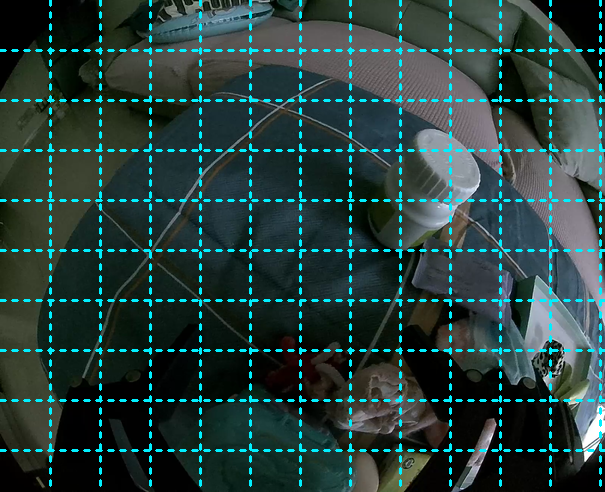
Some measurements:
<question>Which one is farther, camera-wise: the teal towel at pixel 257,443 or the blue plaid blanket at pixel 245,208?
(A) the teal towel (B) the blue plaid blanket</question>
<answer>B</answer>
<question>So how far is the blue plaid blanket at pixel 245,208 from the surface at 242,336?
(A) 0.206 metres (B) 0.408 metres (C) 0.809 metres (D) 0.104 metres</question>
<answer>D</answer>
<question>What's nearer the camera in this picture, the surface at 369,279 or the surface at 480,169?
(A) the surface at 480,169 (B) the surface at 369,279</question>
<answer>B</answer>
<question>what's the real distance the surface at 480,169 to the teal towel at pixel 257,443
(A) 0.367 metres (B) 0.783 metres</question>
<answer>A</answer>
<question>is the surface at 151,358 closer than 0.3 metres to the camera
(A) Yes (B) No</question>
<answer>A</answer>
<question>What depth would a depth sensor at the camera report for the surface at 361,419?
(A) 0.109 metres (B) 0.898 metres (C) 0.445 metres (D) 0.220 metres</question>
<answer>A</answer>
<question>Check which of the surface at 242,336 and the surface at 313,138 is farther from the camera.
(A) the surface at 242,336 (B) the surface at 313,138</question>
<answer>B</answer>
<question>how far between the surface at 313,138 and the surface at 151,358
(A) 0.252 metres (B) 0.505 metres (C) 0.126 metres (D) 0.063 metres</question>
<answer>A</answer>
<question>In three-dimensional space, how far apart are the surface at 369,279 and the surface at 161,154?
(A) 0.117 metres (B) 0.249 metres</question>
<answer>B</answer>
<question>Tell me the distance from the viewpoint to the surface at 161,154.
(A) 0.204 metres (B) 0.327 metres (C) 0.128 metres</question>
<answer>A</answer>
